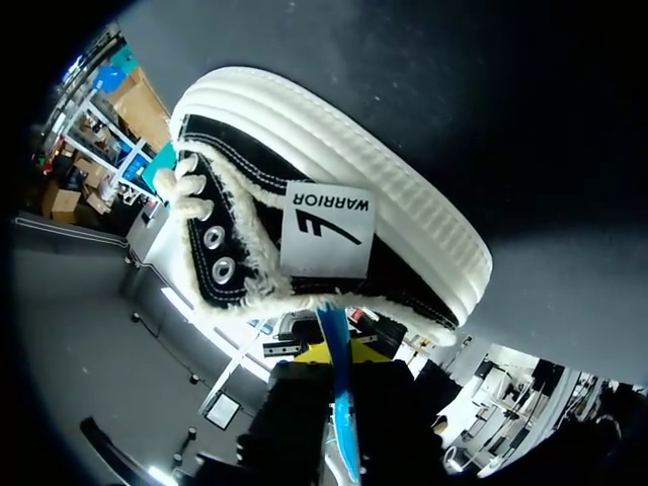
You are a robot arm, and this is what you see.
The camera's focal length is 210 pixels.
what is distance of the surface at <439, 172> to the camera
Approximately 3.0 inches.
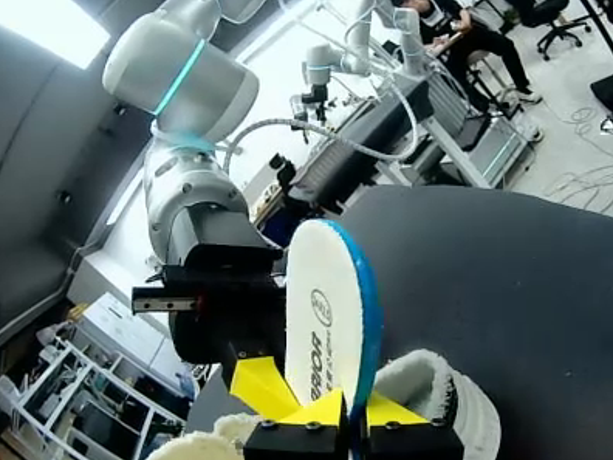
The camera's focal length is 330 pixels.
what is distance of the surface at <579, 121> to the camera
Approximately 51.8 inches.
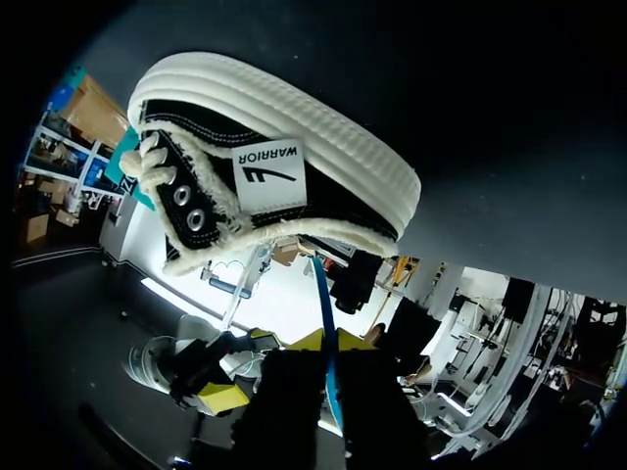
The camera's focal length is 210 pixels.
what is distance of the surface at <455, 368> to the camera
Approximately 164.3 inches.
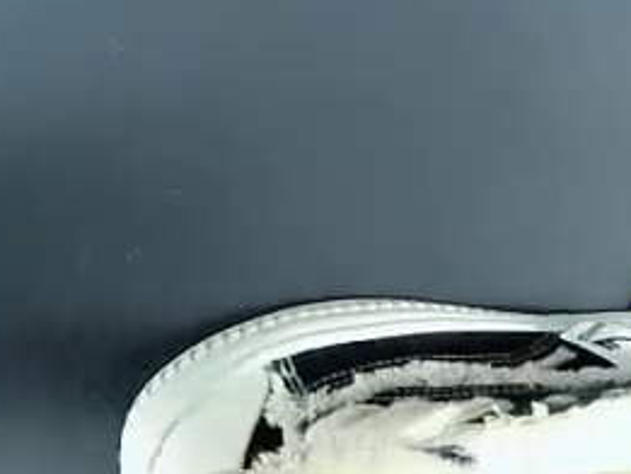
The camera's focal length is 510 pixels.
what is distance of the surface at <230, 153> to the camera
Approximately 7.5 inches.
